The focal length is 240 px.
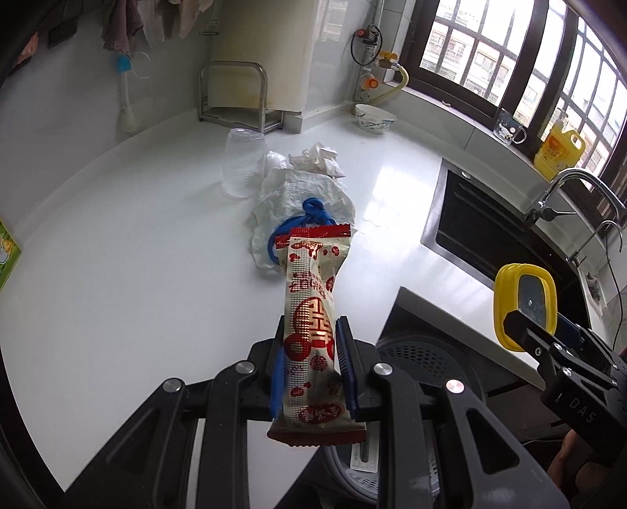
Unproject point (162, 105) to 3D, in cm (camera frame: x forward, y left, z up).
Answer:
(37.9, 34.7, 36.0)

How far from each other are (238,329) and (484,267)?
0.768m

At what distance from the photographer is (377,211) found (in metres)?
0.367

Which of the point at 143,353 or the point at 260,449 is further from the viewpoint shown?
the point at 143,353

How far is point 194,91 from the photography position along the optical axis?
432mm

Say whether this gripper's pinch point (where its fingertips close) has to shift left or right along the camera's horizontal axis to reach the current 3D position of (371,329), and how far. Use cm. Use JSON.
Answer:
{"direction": "right", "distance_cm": 6.1}

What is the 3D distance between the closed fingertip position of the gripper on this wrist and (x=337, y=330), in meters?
0.027

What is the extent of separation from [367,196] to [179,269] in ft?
1.007

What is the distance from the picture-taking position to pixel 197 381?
180 millimetres

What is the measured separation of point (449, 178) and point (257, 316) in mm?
631

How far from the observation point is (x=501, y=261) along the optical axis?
61.6 centimetres

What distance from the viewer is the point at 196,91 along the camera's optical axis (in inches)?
17.23

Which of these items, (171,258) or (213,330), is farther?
(171,258)

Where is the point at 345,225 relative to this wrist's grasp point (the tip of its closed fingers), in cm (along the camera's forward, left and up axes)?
(0.7, -1.9, 5.6)

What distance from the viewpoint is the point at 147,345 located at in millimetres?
187

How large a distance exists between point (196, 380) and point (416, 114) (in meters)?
0.828

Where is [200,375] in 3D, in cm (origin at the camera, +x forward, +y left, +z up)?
(18.4, 10.3, -10.3)

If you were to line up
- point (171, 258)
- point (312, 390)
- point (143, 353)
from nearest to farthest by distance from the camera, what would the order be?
point (312, 390) → point (143, 353) → point (171, 258)

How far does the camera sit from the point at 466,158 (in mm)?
594

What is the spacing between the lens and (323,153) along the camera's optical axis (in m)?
0.294

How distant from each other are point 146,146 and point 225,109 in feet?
0.704

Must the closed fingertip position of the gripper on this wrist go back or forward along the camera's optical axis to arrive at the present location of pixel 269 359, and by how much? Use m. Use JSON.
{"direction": "back", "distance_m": 0.048}

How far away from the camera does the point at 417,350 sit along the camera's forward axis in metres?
0.350

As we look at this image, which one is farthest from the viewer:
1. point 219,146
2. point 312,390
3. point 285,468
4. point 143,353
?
point 219,146

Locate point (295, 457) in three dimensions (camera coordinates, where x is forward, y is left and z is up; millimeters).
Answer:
(155, 16, -167)

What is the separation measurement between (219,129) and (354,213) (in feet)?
1.352

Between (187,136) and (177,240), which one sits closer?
(177,240)
